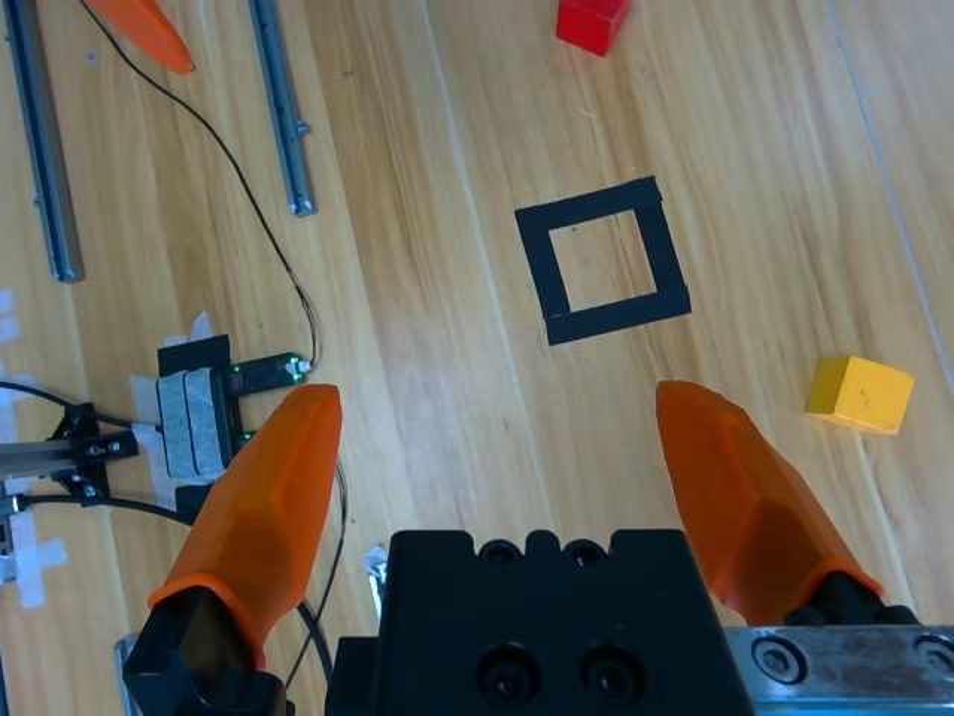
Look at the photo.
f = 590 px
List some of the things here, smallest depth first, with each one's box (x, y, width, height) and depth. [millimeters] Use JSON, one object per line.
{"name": "yellow cube", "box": [808, 357, 106, 77], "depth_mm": 358}
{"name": "black electronic device", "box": [157, 336, 153, 146], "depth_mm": 409}
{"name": "black tape square", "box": [516, 178, 176, 168], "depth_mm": 417}
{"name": "metal rail", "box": [249, 0, 67, 216], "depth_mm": 426}
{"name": "metal rail", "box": [3, 0, 82, 283], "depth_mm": 437}

